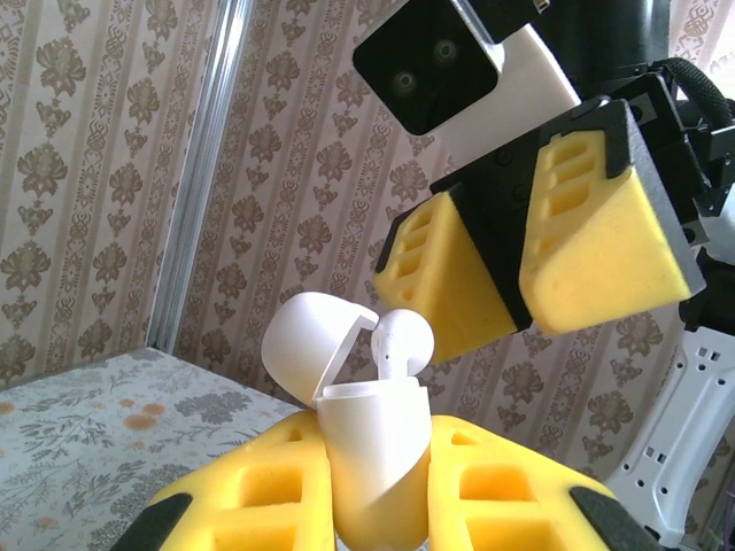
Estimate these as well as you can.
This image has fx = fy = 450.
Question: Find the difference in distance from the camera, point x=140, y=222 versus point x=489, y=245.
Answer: Subtracting the depth of point x=489, y=245 from that of point x=140, y=222 gives 61.3 centimeters.

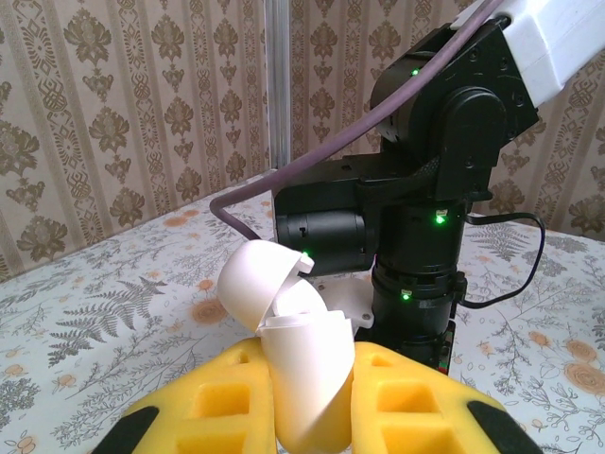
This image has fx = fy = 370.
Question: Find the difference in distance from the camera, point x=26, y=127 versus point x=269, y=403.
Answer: Subtracting the depth of point x=269, y=403 from that of point x=26, y=127 gives 43.8 centimeters.

